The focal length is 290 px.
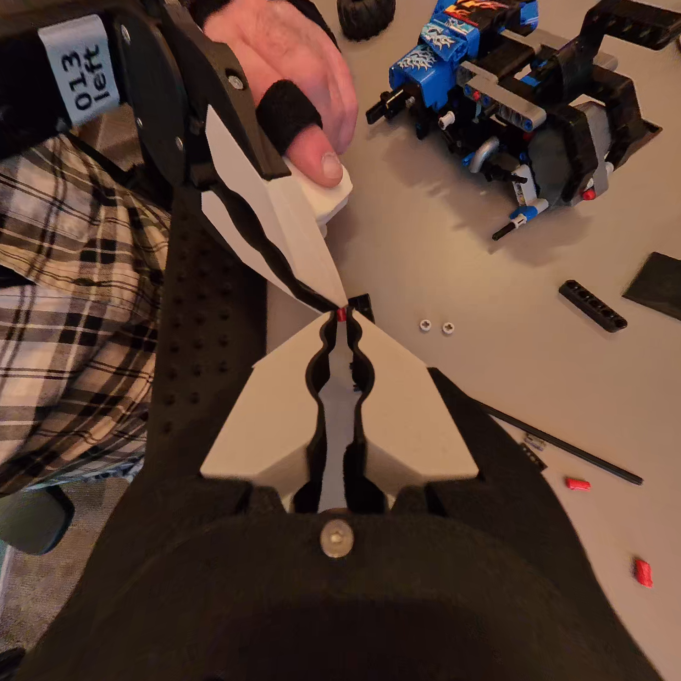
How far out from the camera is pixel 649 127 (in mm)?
181

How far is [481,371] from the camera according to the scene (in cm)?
18.5

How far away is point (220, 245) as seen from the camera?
25.1 cm

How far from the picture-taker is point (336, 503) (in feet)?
0.628

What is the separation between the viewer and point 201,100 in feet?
0.402

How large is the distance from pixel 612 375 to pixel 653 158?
0.148 m

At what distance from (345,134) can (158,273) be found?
23.2 centimetres

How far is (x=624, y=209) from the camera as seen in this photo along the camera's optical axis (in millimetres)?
184

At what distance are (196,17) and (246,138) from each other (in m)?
0.086

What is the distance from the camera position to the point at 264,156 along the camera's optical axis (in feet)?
0.394

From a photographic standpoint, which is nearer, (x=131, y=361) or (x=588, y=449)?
(x=588, y=449)

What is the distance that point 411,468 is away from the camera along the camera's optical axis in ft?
0.212

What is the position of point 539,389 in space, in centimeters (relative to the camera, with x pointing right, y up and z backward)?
(12.1, -3.0, -17.4)

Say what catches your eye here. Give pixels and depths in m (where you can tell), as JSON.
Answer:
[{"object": "tyre", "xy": [364, 18], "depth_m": 0.271}, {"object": "black beam", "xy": [591, 311], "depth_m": 0.170}, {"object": "black axle", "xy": [560, 446], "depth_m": 0.160}, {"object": "red pin", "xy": [341, 314]}]

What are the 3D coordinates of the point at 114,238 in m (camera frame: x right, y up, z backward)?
(-0.201, 0.091, -0.255)

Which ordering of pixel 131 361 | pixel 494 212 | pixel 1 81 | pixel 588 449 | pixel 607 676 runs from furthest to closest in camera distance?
pixel 131 361 → pixel 494 212 → pixel 588 449 → pixel 1 81 → pixel 607 676

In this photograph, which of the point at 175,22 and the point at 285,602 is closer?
the point at 285,602

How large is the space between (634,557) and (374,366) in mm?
176
